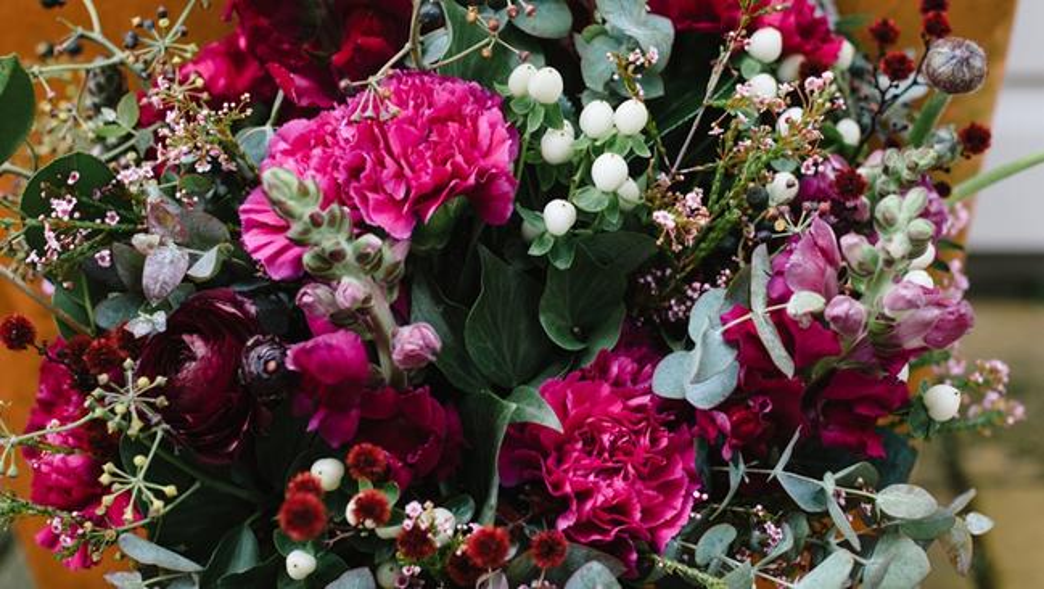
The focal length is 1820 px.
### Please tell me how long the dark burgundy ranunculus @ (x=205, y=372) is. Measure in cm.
5.8cm.

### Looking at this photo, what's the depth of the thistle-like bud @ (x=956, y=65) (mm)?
685mm.

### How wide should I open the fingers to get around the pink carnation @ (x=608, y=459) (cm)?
6.9cm.

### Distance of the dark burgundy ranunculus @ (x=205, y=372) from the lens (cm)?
62.4cm.

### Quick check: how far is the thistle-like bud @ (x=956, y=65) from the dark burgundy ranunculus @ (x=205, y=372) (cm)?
30.0cm.

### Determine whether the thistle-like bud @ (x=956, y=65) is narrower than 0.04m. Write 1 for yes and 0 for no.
1

